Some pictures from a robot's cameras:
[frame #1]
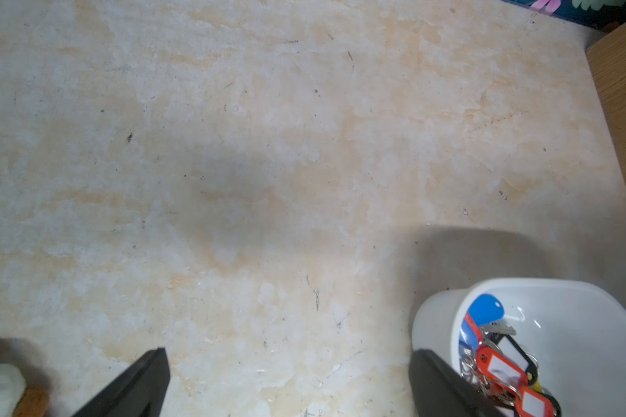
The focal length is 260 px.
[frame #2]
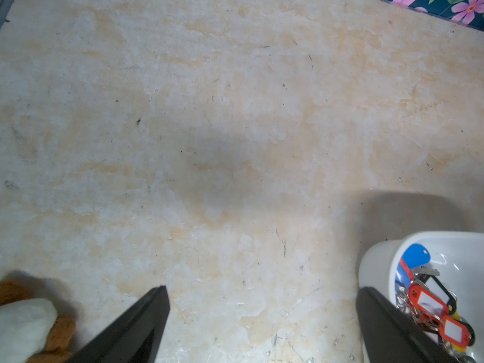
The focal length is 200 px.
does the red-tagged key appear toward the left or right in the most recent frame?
right

